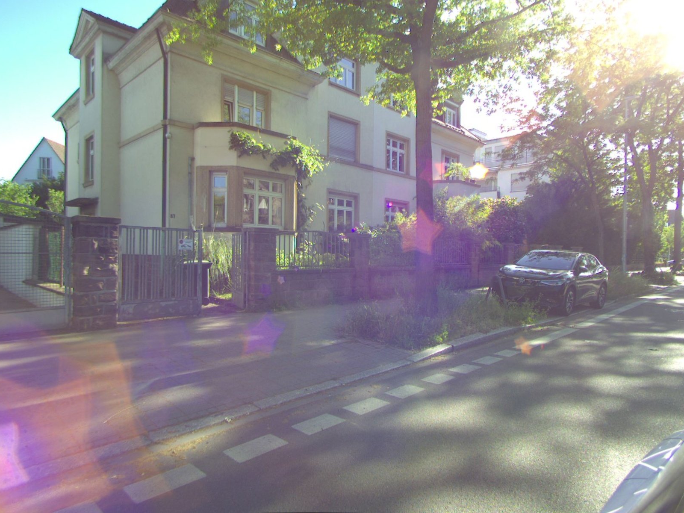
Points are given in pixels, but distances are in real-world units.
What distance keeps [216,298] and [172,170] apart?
4592mm

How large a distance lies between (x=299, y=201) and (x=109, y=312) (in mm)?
10355

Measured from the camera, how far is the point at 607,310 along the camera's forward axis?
12.2m

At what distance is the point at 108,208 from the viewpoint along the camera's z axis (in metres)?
15.3

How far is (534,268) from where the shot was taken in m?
11.5

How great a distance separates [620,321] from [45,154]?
199ft

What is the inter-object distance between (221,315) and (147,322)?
4.66 ft

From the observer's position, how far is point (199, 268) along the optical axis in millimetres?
8307

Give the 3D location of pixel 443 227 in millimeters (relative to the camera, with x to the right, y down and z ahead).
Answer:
(3405, -957, 14683)

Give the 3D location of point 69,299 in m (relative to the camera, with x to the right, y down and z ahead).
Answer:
(-4.43, 0.67, 6.61)

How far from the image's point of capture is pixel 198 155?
13.1 metres

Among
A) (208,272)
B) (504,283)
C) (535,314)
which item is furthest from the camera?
(208,272)

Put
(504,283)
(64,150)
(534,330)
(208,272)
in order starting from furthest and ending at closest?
(64,150) > (208,272) > (504,283) > (534,330)

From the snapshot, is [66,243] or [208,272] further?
[208,272]

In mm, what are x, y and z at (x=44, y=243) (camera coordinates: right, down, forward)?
(-6772, -282, 9176)

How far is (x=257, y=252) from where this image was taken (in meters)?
9.15

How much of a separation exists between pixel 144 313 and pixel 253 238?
271cm

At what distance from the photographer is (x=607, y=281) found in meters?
15.6

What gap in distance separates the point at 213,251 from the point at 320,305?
12.6 feet

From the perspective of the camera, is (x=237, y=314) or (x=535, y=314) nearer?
(x=237, y=314)

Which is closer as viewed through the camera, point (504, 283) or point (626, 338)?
point (626, 338)

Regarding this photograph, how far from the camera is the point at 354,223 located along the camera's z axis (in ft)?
63.1

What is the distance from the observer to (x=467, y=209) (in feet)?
73.4
